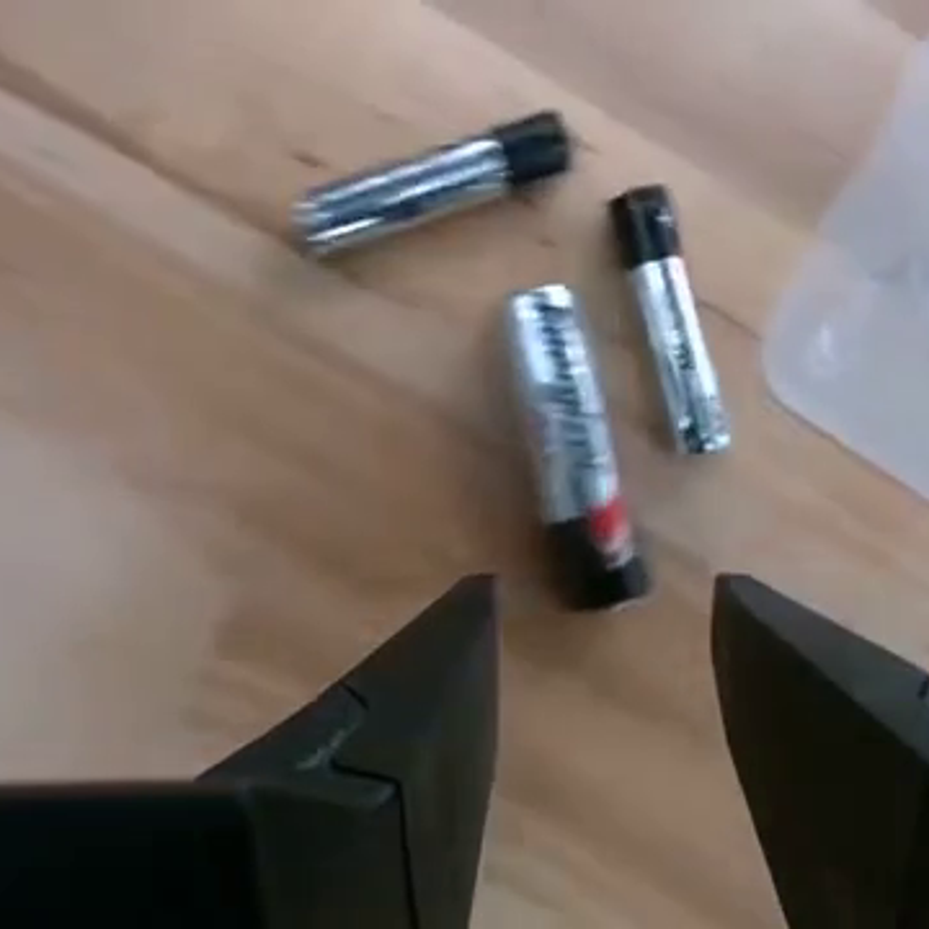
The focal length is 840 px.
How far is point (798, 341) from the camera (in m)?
0.147
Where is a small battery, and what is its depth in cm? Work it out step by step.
Pixel: (602, 571)
Endpoints: (529, 289), (609, 607)
Apparent size = sqrt((609 - 529)**2 + (607 - 289)**2) = 328 px
Real size ~ 5.2 cm
Distance = focal length * real size / apparent size = 840 * 5.2 / 328 = 13.3 cm
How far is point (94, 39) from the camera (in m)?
0.130
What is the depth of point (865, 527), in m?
0.149
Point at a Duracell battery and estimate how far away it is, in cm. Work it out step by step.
Pixel: (486, 166)
Endpoints: (296, 230), (568, 137)
Apparent size = sqrt((568 - 296)**2 + (230 - 137)**2) = 287 px
Real size ~ 4.5 cm
Distance = focal length * real size / apparent size = 840 * 4.5 / 287 = 13.2 cm
